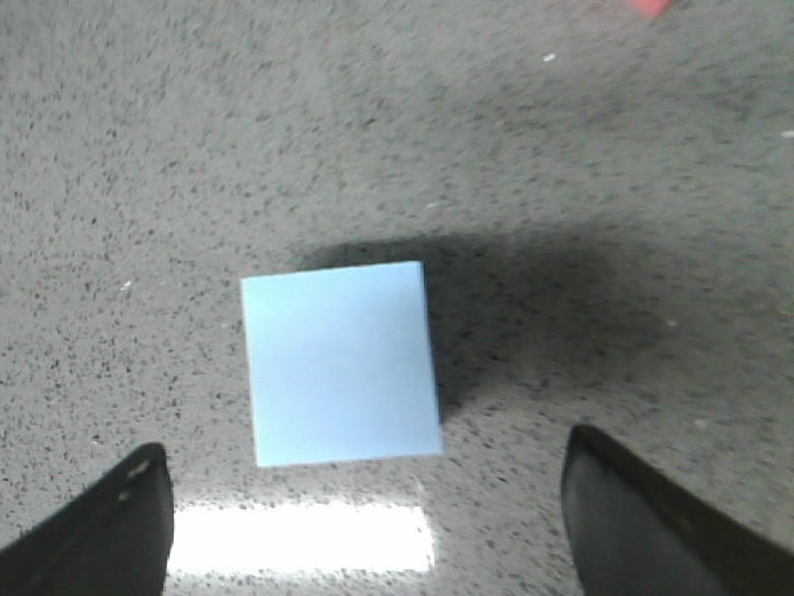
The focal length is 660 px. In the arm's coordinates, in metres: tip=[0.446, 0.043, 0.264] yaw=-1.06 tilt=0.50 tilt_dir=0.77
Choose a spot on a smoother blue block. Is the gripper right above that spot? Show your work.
Smoother blue block: at (337, 337)
Going straight down, the gripper lands at: (417, 442)
Offset right in the picture ≈ -0.025 m
Offset up in the picture ≈ 0.033 m
Picture right, in the arm's axes = (cos(yaw), sin(yaw)) = (cos(-1.06), sin(-1.06)) = (0.489, -0.872)
Picture up, in the arm's axes = (-sin(yaw), cos(yaw)) = (0.872, 0.489)
Move = offset right × picture right + offset up × picture up = -0.025 × (0.489, -0.872) + 0.033 × (0.872, 0.489) = (0.017, 0.038) m
Goal = tip + move = (0.446, 0.043) + (0.017, 0.038) = (0.463, 0.081) m
Distance to move = √(0.017² + 0.038²) = 0.042 m
Lined up (within 0.02 m)? 0.042 ≥ 0.02, so no
